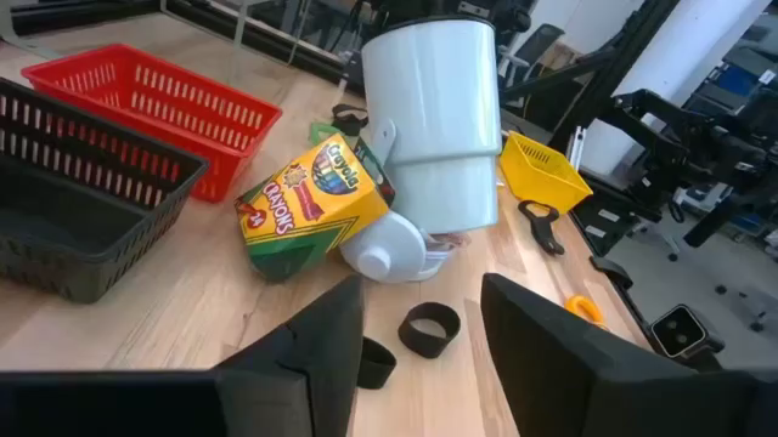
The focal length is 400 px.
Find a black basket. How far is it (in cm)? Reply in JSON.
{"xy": [95, 181], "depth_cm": 28.0}
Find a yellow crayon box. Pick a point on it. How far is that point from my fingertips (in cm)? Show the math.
Where the fingertips would meet: pixel (428, 291), depth ~ 11.0 cm
Yellow crayon box: pixel (314, 204), depth ~ 27.7 cm
Forward = object depth - fingertip depth = 27.7 - 11.0 = 16.7 cm
Right of the fingertips ~ -6.4 cm
Down from the fingertips ~ -3.2 cm
Straight-line distance = sqrt(forward**2 + right**2 + down**2) = sqrt(16.7**2 + (-6.4)**2 + (-3.2)**2) = 18.2 cm
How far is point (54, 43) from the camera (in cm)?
41.5
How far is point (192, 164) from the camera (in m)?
0.269
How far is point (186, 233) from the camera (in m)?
0.288
